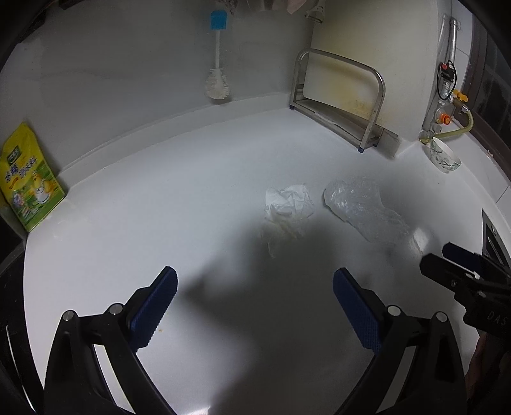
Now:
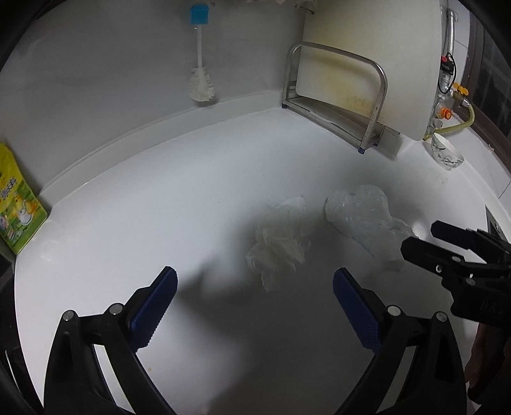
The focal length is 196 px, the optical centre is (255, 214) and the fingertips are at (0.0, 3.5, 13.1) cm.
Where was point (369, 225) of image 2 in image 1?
[362, 210]
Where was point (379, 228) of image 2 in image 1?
[372, 214]
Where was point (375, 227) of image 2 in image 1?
[367, 212]
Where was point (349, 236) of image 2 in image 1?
[344, 220]
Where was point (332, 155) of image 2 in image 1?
[334, 153]
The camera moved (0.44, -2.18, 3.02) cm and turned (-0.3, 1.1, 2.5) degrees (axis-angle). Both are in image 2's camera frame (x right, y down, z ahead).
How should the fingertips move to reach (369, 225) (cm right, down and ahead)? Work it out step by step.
In image 1: (362, 210)
Lens distortion: too large to triangulate
Depth ≈ 17.2 cm
Right of the camera ≈ 11.4 cm
Down from the camera ≈ 1.2 cm
Offset = (right, down, depth) - fingertips = (11.4, 1.2, 17.2) - (0.0, 3.5, 13.1) = (11.4, -2.3, 4.1) cm
Between the fingers? no
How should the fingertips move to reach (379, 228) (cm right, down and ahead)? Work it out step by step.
In image 1: (372, 214)
Lens distortion: too large to triangulate
Depth ≈ 17.3 cm
Right of the camera ≈ 12.9 cm
Down from the camera ≈ 1.5 cm
Offset = (right, down, depth) - fingertips = (12.9, 1.5, 17.3) - (0.0, 3.5, 13.1) = (12.9, -2.0, 4.2) cm
Between the fingers? no
